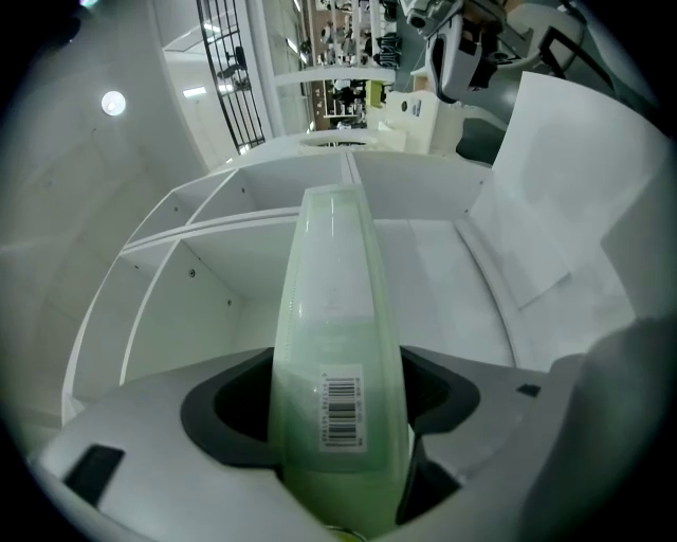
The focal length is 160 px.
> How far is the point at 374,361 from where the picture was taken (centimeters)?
7.5 centimeters
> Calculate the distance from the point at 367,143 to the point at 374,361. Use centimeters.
164.2 centimeters
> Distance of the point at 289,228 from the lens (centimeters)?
21.2 centimeters
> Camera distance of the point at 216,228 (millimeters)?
211 millimeters
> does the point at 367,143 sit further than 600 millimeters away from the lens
Yes
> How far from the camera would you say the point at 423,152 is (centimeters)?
79.6 centimeters
